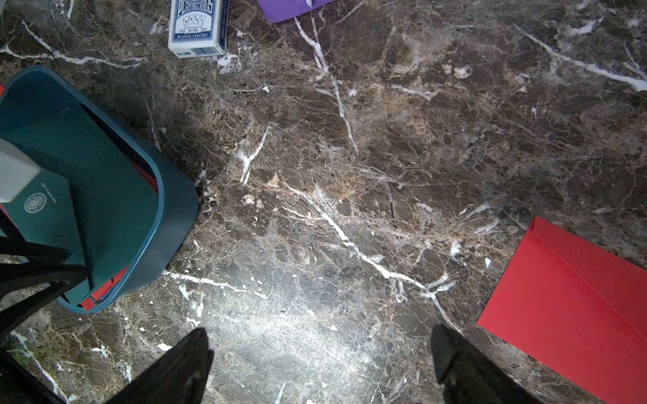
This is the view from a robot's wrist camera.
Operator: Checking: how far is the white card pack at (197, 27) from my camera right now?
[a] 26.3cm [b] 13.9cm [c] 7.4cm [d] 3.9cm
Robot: [a] 26.3cm
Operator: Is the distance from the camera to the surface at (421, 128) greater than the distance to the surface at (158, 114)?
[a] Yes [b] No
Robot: [b] No
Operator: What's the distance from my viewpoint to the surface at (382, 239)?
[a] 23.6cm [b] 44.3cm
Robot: [a] 23.6cm
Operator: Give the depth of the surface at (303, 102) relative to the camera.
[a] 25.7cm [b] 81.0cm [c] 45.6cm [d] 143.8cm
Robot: [a] 25.7cm
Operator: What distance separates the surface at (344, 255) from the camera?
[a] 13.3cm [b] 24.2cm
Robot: [b] 24.2cm
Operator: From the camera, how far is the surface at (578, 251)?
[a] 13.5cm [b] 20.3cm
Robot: [b] 20.3cm
